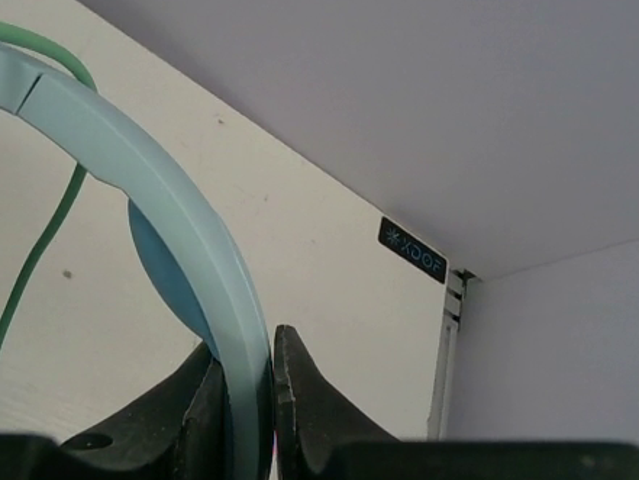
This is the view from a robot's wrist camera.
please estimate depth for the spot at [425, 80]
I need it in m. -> Around 0.483 metres
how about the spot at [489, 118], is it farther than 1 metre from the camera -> Nope
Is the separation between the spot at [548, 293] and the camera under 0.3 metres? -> Nope
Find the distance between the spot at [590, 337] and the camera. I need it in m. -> Around 0.582 metres
